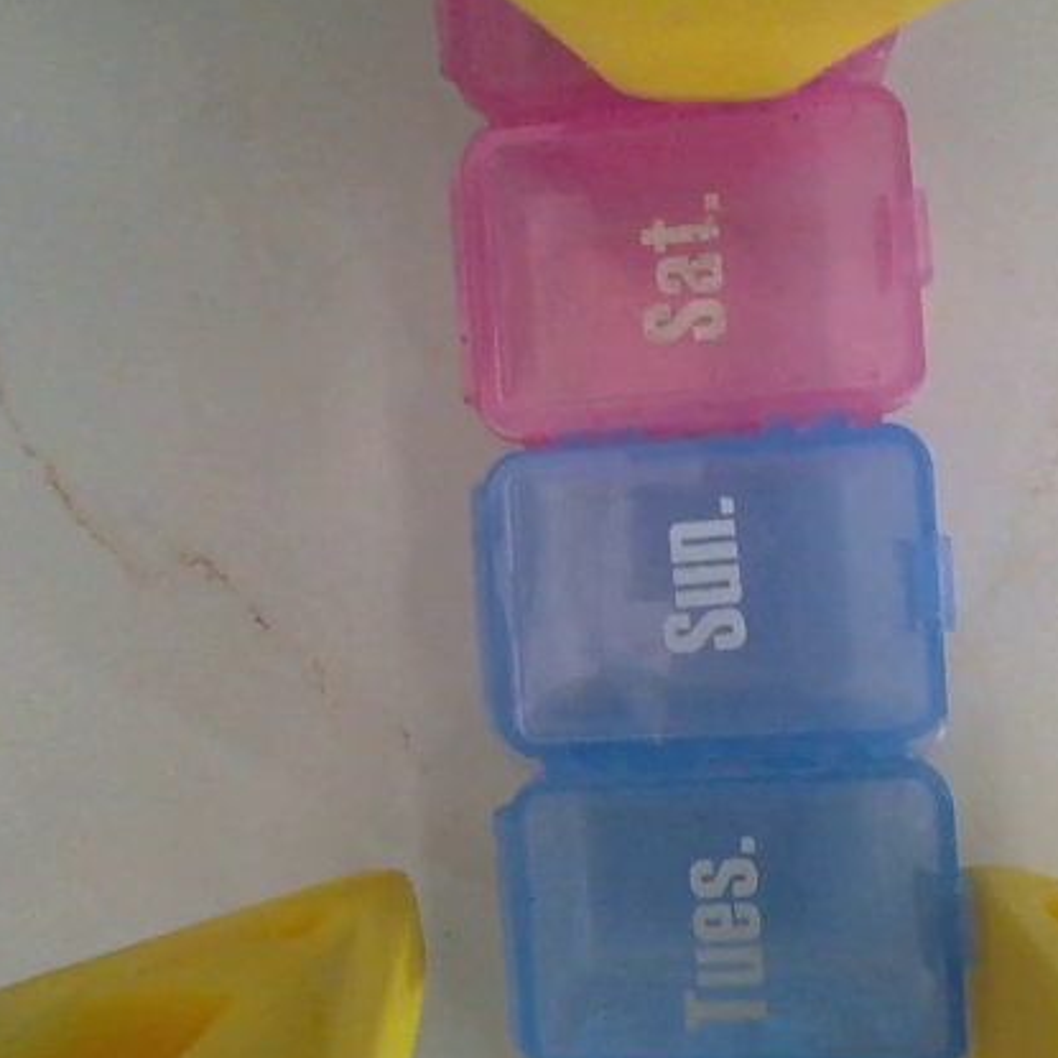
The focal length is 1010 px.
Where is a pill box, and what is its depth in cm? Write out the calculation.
Location: (694, 268)
Edges: (458, 283), (926, 244)
Size in the image = √((926 − 458)² + (283 − 244)²) = 470 px
Physical size ≈ 4.1 cm
Distance from the camera = focal length × physical size ÷ size in the image = 1010 × 4.1 ÷ 470 = 8.8 cm
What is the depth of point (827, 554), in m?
0.08
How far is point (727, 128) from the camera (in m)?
0.09
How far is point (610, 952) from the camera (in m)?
0.09
